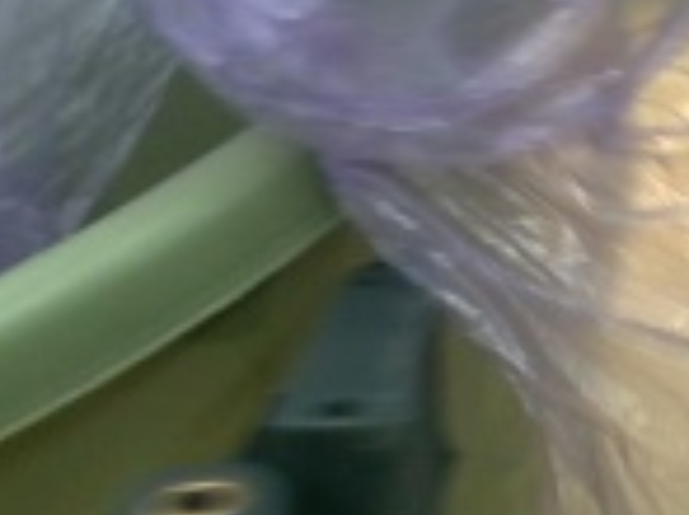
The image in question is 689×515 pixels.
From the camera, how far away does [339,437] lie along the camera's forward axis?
7.7 centimetres

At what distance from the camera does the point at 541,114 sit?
0.329 feet

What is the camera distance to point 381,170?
0.100 metres

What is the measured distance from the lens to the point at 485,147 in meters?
0.100

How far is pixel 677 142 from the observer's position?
98 millimetres

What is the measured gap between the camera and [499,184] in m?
0.099

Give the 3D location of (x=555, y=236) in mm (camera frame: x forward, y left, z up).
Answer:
(98, -21, 2)

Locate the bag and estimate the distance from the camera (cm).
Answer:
(653,231), 9.6 cm

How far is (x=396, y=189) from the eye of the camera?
0.100 meters

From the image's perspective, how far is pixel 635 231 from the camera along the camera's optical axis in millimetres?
96
